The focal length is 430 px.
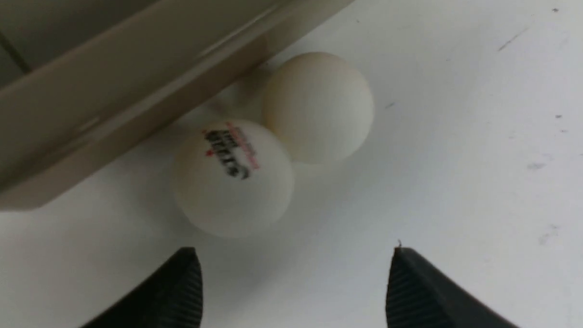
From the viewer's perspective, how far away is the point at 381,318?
15.9 cm

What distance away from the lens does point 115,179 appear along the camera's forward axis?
0.164 meters

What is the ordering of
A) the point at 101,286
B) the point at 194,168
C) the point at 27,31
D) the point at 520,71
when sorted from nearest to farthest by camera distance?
the point at 194,168, the point at 101,286, the point at 27,31, the point at 520,71

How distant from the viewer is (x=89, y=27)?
18.5 cm

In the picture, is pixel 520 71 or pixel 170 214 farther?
pixel 520 71

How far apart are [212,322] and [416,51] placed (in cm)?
14.6

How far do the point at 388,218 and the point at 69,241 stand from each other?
11.9 centimetres

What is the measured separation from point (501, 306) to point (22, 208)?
0.576ft

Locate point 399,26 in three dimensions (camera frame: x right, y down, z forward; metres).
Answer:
(0.050, -0.064, 0.207)

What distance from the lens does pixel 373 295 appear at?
0.161 m

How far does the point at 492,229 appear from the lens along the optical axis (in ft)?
0.577

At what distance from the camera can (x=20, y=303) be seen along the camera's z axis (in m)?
0.145

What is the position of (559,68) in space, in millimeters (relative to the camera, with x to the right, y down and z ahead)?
(128, -45, 210)

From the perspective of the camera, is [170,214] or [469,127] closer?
[170,214]

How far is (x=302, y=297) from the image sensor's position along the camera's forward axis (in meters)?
0.158

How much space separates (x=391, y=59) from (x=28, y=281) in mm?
169

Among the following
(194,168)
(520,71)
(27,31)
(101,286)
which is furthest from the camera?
(520,71)

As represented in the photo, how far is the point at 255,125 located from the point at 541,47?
6.14 inches

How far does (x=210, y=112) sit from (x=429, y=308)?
118 mm

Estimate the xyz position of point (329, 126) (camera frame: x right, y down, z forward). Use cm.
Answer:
(1.3, -1.3, 15.2)

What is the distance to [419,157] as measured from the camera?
0.602 ft

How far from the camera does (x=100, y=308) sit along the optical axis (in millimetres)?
148

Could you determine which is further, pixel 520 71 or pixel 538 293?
pixel 520 71
